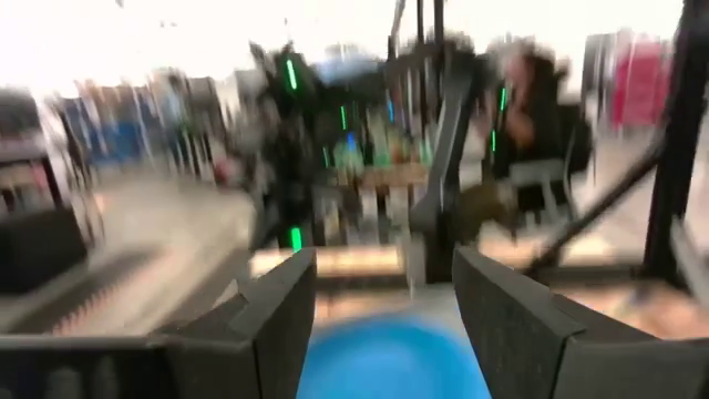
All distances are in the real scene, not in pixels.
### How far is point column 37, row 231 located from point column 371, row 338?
About 10.5 ft.

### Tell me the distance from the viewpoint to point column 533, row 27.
About 13.7 ft.

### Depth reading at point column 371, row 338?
About 1.7 ft.

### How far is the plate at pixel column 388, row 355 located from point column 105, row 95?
About 17.8 ft.

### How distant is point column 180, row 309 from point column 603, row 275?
About 7.9 ft.

